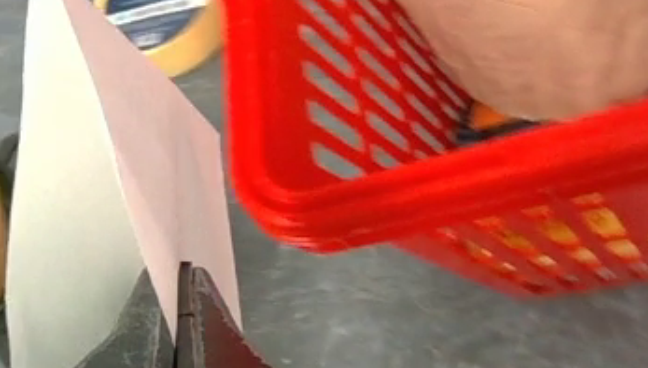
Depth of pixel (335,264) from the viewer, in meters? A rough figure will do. It's 0.48m away.
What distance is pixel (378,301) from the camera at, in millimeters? Roughly 465mm.
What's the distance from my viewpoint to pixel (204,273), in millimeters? Maybe 135mm.
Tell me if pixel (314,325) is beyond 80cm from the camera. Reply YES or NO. NO
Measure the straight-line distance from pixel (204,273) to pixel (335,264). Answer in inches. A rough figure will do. The distance is about 14in.
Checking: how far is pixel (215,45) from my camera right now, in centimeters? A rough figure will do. The camera is 57cm from pixel (215,45).
